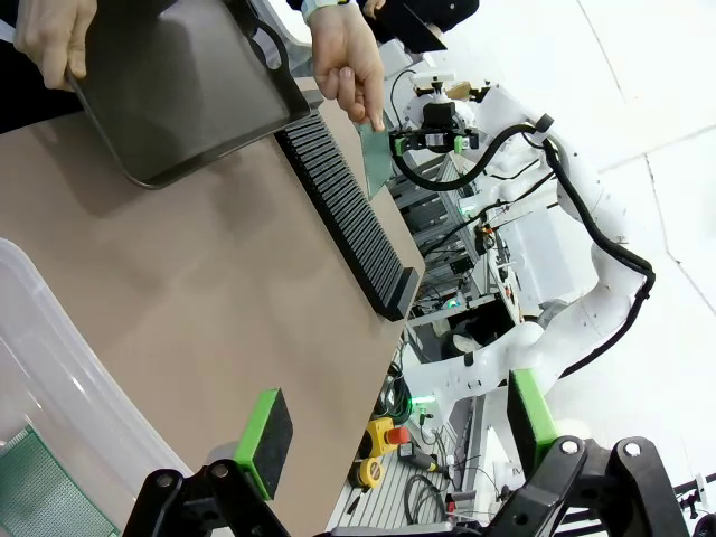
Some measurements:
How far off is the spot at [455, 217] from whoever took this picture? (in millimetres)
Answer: 2500 mm
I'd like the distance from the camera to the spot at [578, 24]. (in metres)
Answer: 3.014 m
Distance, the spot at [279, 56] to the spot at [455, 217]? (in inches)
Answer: 80.0 in
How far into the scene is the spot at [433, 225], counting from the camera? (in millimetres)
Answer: 2763 mm
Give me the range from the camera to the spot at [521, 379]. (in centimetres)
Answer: 12.7 cm
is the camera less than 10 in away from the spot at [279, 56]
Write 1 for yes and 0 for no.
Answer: 0
